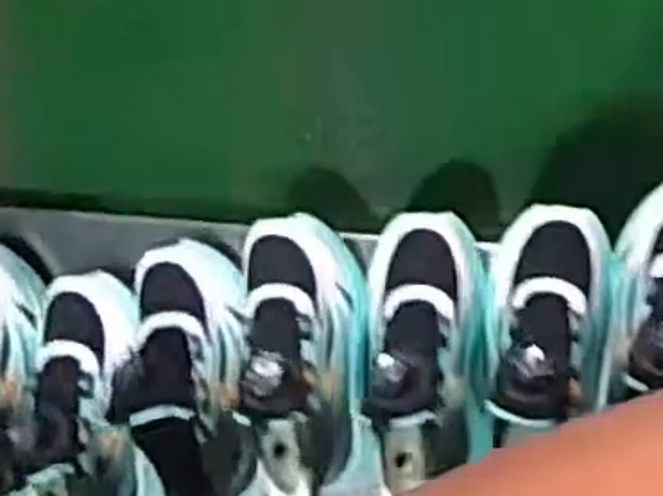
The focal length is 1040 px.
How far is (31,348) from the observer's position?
0.826 m

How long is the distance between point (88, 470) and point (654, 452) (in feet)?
1.430

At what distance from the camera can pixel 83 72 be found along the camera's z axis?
966mm

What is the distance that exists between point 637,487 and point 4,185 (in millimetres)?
650

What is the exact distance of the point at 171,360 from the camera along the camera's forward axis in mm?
736

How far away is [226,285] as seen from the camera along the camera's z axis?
0.782 m

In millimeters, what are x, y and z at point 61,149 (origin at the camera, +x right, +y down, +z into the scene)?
(-236, -89, 965)

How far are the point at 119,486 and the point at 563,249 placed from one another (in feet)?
1.214

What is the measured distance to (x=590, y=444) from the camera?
18.99 inches

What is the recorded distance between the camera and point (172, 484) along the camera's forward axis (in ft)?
2.448

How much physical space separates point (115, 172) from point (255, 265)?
0.286m

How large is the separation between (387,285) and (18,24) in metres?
0.429

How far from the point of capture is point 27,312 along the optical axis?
2.733 ft

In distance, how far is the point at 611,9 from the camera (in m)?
0.797

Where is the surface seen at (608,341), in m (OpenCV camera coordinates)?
(0.188, 0.064, 0.692)

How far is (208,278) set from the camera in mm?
778

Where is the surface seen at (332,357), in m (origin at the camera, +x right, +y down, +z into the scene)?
(0.002, 0.075, 0.736)

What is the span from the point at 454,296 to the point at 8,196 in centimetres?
44.9
